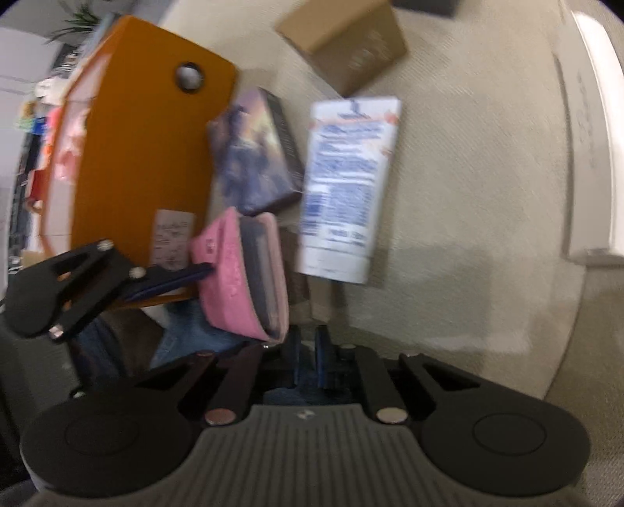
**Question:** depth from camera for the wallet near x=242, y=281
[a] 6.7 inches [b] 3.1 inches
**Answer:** a

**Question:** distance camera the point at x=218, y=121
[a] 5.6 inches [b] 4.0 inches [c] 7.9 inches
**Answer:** c

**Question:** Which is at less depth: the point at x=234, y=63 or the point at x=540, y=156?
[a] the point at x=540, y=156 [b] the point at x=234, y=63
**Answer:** a

